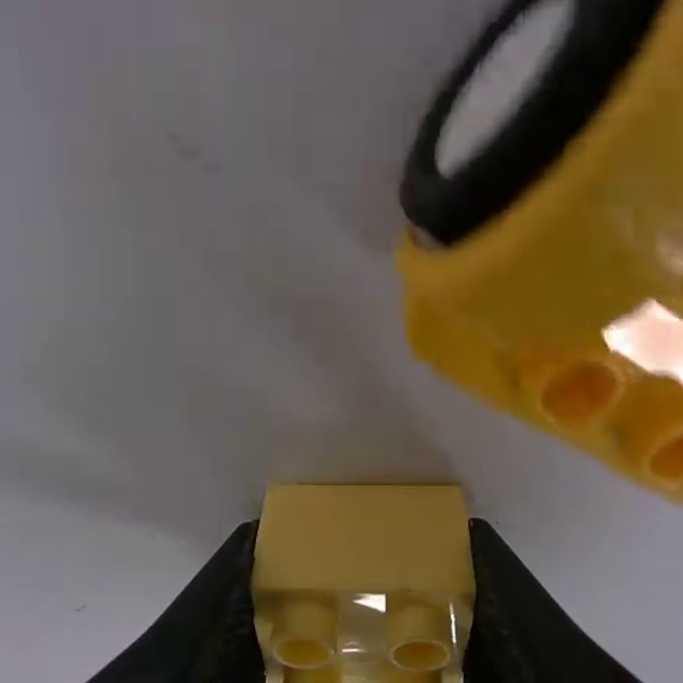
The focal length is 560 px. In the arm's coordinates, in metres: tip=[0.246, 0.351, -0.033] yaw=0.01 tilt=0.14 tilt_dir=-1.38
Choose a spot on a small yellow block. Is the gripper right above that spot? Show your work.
Small yellow block: pixel (360, 549)
Going straight down, the gripper lands at: (365, 552)
Error right in the image ≈ -0.001 m
Error up in the image ≈ 0.013 m
Image right, in the arm's axes = (cos(yaw), sin(yaw)) = (cos(0.01), sin(0.01)) = (1.000, 0.010)
Image up, in the arm's axes = (-sin(yaw), cos(yaw)) = (-0.010, 1.000)
Move = error right × image right + error up × image up = -0.001 × (1.000, 0.010) + 0.013 × (-0.010, 1.000) = (-0.001, 0.013) m
Goal = tip + move = (0.246, 0.351) + (-0.001, 0.013) = (0.245, 0.364) m
Length of the move = √((-0.001)² + 0.013²) = 0.013 m
Lined up (within 0.02 m)? 0.013 < 0.02, so yes
